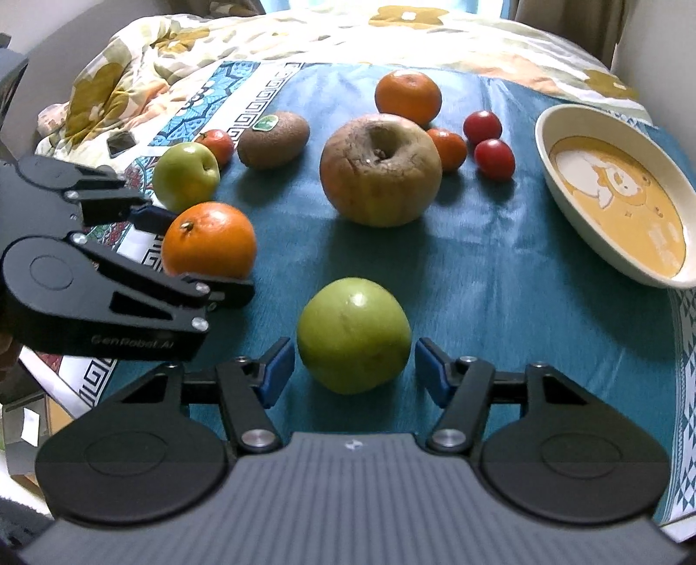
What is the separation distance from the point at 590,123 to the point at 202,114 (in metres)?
0.417

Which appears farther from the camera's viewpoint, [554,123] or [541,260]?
[554,123]

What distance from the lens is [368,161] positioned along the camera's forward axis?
0.548ft

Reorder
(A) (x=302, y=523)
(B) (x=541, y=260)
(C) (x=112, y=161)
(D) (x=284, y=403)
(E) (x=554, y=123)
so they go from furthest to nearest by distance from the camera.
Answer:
1. (C) (x=112, y=161)
2. (E) (x=554, y=123)
3. (B) (x=541, y=260)
4. (D) (x=284, y=403)
5. (A) (x=302, y=523)

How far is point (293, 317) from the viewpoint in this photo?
0.185m

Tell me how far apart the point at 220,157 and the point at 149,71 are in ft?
2.968

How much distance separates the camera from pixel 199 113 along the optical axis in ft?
1.037

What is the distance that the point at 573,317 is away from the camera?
166 millimetres

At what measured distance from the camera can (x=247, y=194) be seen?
0.239 m

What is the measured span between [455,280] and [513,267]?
0.134ft

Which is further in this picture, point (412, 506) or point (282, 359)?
point (282, 359)

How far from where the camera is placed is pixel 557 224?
7.82 inches

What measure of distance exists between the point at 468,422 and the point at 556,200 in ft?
0.646

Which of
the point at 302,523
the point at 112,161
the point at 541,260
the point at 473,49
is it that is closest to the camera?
the point at 302,523

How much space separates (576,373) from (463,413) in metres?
0.138

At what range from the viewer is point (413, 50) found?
71.9 cm

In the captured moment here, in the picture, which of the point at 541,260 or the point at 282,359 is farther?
the point at 541,260

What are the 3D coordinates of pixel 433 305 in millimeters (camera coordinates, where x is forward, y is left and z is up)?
(181, -47, -22)

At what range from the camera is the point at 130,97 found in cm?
69.4

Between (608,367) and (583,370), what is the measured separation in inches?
0.85

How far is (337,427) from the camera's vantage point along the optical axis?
14.9 cm

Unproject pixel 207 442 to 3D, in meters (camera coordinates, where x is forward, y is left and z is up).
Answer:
(0.052, 0.028, -0.034)

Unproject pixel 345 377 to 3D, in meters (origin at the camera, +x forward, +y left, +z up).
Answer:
(0.127, 0.003, -0.045)
